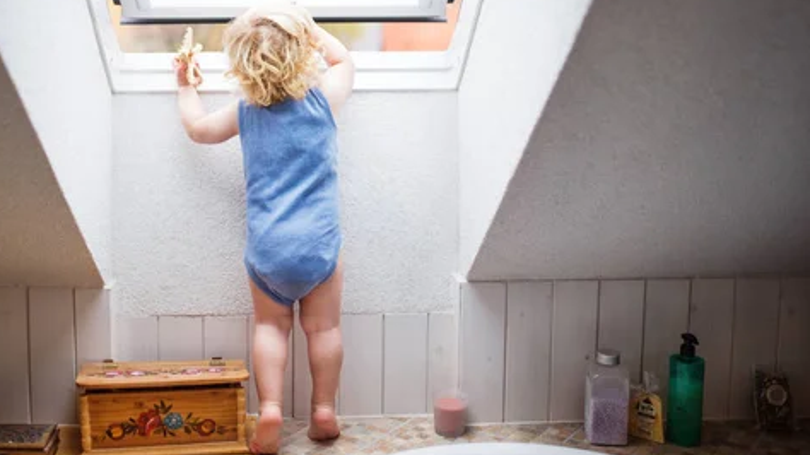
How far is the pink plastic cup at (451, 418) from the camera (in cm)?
203.9
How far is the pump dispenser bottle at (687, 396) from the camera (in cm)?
200.6
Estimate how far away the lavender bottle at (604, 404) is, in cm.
198.7
